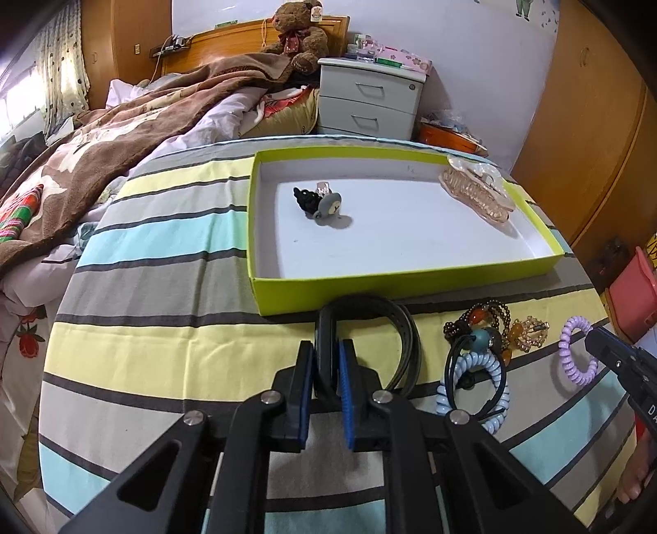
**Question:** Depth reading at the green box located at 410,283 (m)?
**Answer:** around 0.137 metres

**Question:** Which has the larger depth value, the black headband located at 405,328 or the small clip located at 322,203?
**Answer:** the small clip

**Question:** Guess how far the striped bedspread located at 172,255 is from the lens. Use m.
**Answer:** around 0.165 metres

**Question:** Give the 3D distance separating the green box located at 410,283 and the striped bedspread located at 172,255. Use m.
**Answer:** around 0.166 metres

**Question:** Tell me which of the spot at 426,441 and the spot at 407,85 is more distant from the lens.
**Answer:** the spot at 407,85

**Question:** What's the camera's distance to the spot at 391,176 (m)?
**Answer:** around 0.241 metres

